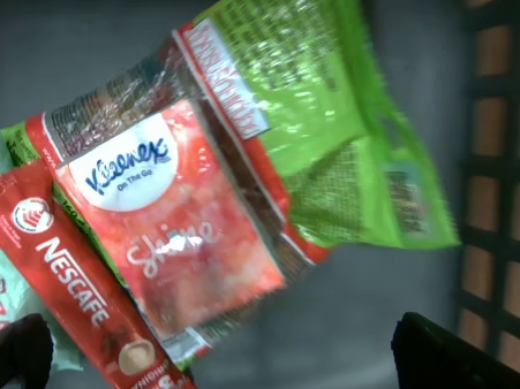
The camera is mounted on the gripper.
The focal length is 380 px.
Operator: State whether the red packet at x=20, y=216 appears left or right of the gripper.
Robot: Left
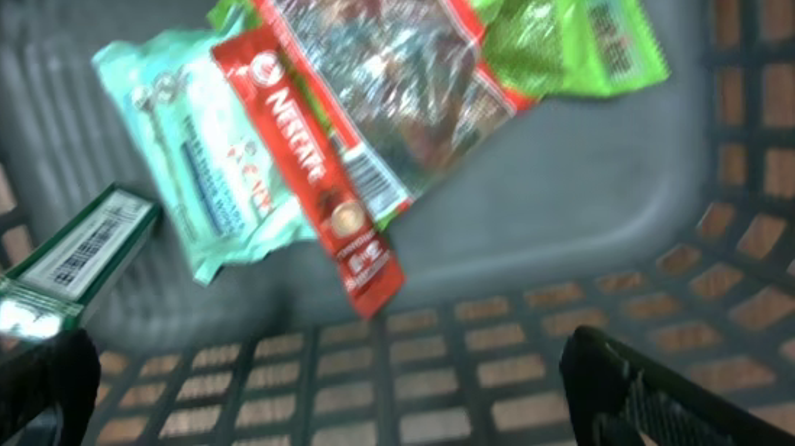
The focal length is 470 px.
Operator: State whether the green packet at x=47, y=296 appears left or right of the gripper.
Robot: Left
